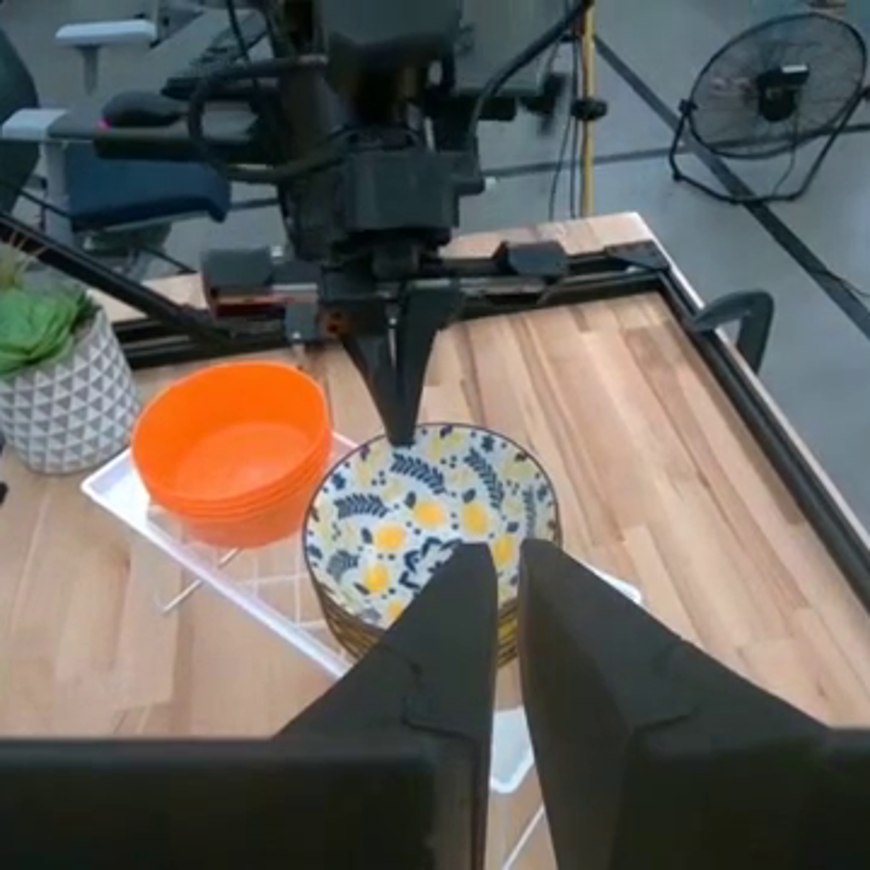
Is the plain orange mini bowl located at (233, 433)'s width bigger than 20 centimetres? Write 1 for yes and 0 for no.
0

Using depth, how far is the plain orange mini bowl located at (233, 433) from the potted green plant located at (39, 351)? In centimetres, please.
26.1 centimetres

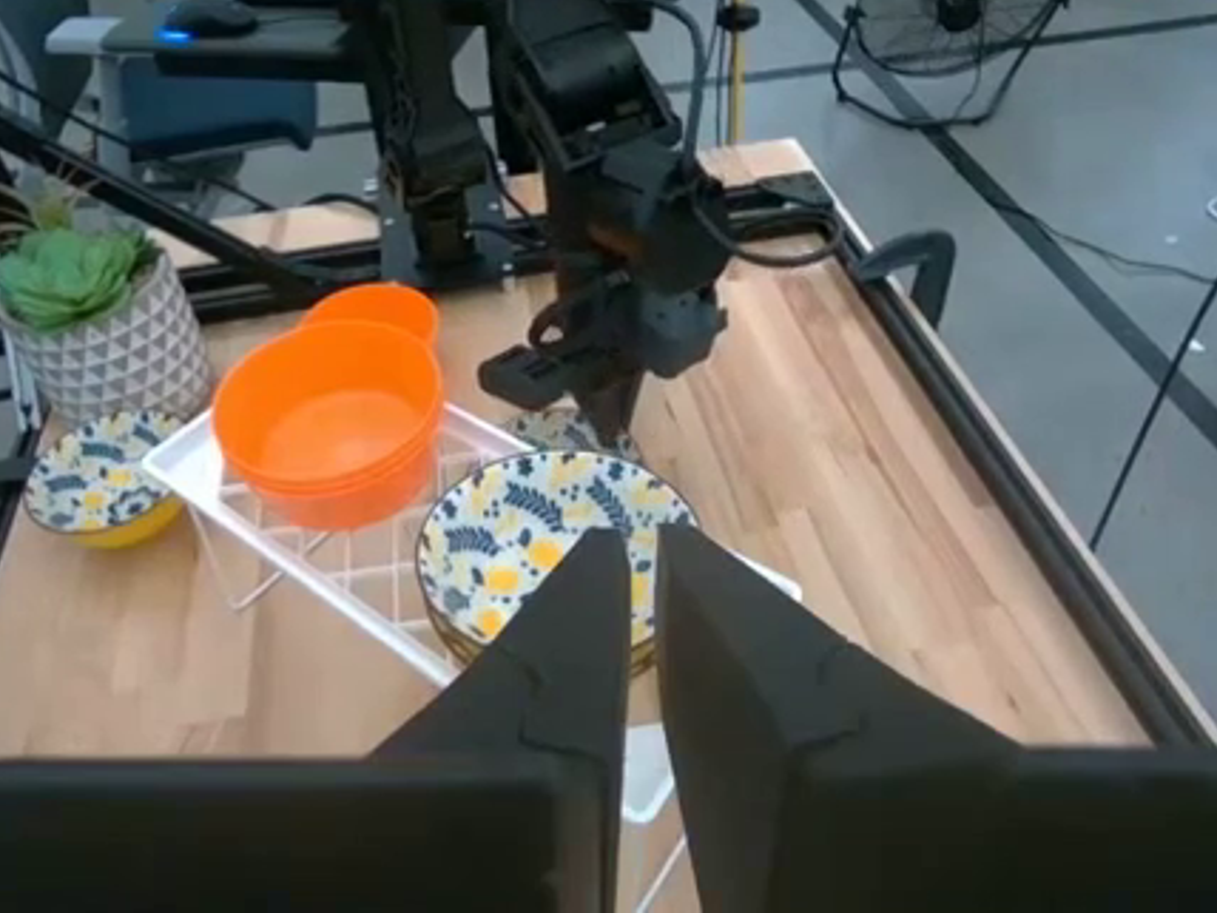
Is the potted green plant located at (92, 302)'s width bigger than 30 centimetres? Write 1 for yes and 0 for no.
0

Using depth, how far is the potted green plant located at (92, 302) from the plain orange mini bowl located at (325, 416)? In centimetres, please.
26.9 centimetres

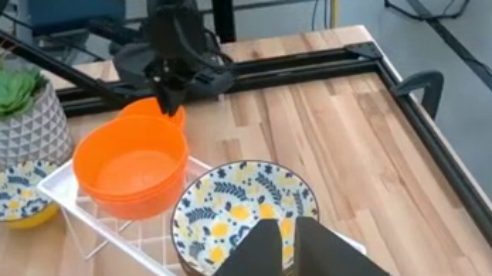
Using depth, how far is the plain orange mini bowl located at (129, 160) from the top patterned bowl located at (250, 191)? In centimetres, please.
16.8 centimetres

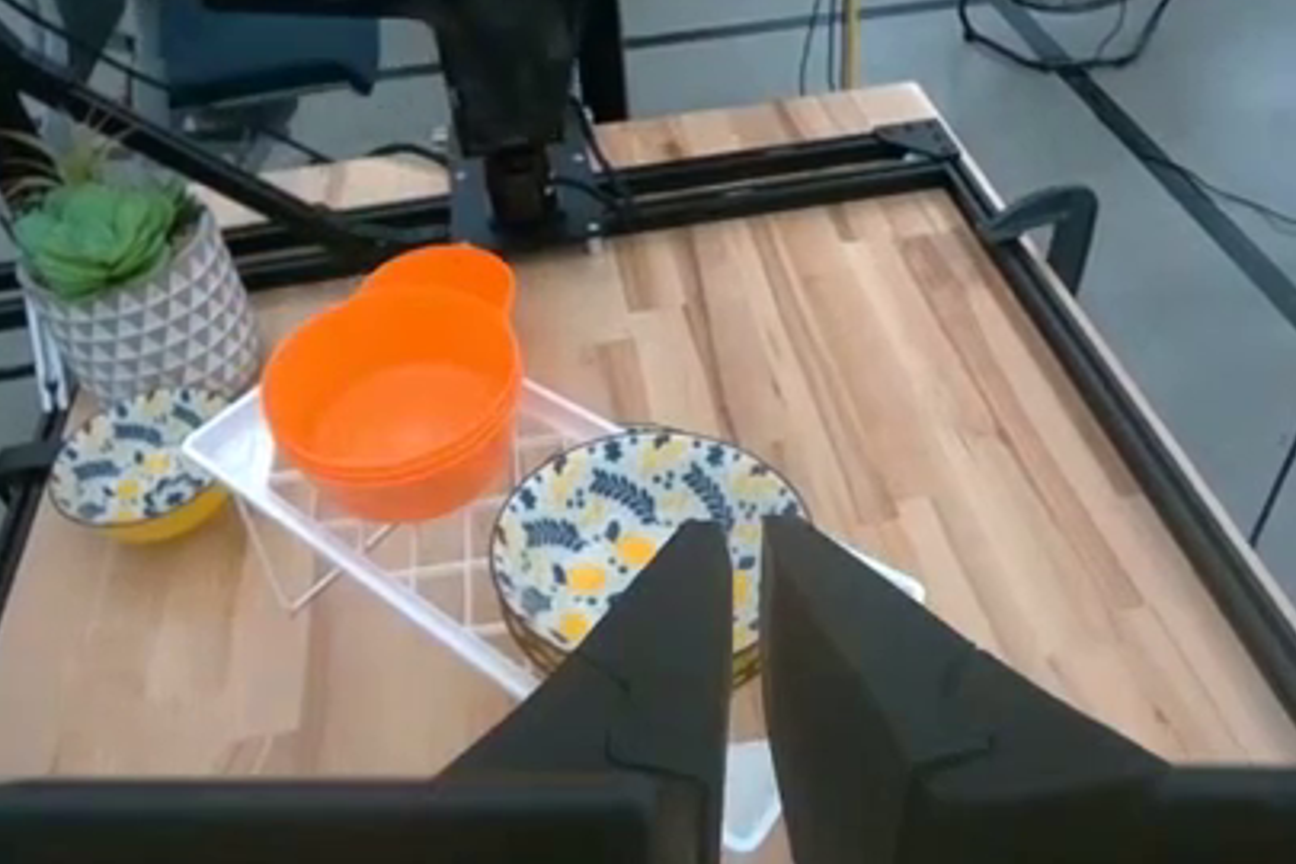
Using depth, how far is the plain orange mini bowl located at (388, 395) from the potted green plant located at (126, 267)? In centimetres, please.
26.9 centimetres

